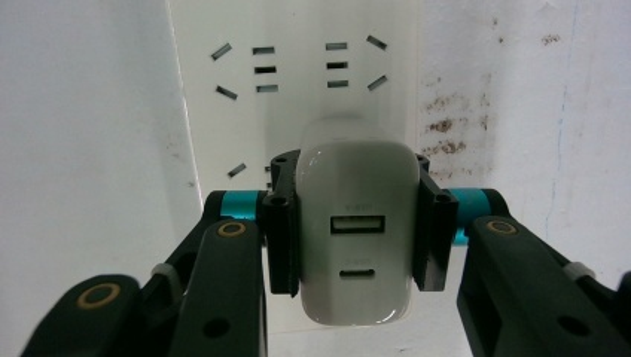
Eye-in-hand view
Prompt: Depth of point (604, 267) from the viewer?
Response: 17.9 cm.

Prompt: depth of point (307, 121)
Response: 11.8 cm.

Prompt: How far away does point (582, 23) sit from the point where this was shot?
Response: 14.4 cm.

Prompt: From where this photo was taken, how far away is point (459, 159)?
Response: 15.6 cm.

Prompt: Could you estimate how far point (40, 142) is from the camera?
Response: 14.1 cm.

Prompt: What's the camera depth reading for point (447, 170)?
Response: 15.7 cm.

